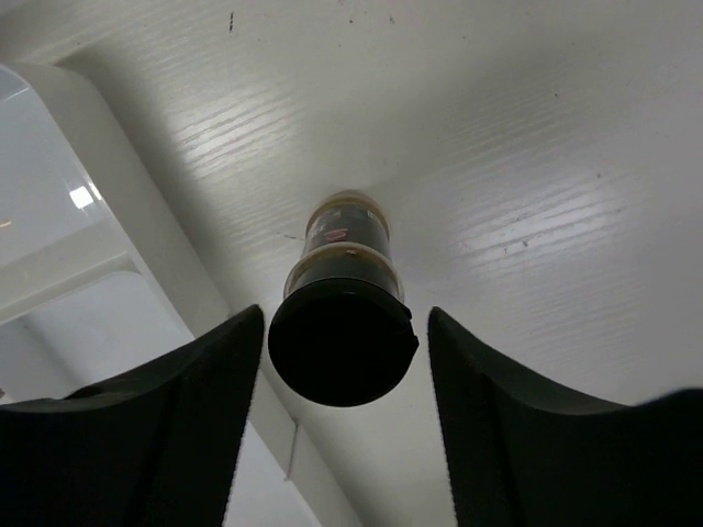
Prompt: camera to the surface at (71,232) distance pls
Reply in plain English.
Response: The surface at (71,232) is at a depth of 21.1 cm.

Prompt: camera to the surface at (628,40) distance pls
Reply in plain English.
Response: The surface at (628,40) is at a depth of 18.4 cm.

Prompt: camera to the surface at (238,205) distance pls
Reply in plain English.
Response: The surface at (238,205) is at a depth of 20.9 cm.

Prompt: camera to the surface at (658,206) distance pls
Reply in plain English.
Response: The surface at (658,206) is at a depth of 21.1 cm.

